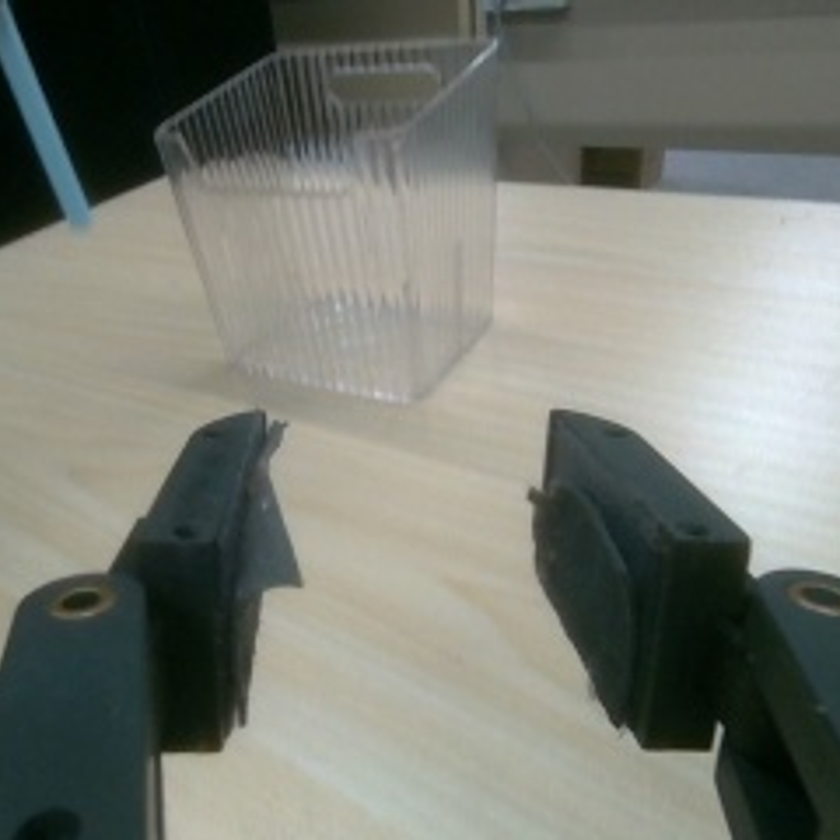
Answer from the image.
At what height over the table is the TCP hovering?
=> The tool tip's height over the table is 0.097 metres.
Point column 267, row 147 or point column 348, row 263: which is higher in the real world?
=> Of point column 267, row 147 and point column 348, row 263, point column 267, row 147 is higher.
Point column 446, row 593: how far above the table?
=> Relative to the table, the height of point column 446, row 593 is 0.000 metres.
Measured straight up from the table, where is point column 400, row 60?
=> Relative to the table, the height of point column 400, row 60 is 0.110 metres.
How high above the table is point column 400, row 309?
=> Relative to the table, the height of point column 400, row 309 is 0.042 metres.
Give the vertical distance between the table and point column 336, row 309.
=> Point column 336, row 309 is 0.039 metres above the table.
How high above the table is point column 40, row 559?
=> Relative to the table, the height of point column 40, row 559 is 0.000 metres.
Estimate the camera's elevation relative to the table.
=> The lens's height over the table is 0.166 metres.
